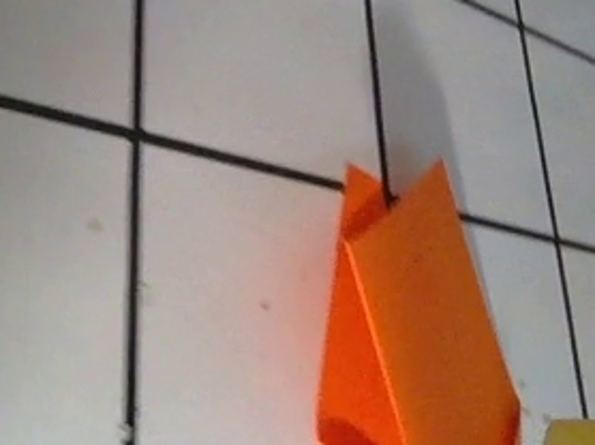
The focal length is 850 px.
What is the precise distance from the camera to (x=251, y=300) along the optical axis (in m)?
0.245

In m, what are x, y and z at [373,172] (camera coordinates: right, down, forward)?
(0.025, -0.018, 0.295)

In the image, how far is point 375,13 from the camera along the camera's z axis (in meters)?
0.319

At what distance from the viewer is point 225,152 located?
0.253m

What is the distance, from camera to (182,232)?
0.235 meters

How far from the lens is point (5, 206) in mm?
201

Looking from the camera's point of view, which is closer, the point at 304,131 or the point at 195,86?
the point at 195,86

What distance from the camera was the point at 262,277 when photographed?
0.250 meters

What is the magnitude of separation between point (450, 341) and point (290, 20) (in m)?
0.117

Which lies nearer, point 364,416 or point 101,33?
point 101,33

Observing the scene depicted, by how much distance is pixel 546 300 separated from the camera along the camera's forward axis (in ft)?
1.126

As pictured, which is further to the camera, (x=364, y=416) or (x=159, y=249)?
(x=364, y=416)

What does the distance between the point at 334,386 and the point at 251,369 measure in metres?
0.031

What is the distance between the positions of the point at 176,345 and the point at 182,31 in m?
0.095

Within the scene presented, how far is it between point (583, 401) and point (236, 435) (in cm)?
16.8

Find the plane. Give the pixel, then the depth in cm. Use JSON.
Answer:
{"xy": [429, 428], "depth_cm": 24.4}

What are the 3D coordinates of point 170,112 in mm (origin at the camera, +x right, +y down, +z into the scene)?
(-37, -32, 242)

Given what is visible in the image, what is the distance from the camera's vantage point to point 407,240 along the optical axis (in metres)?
0.256
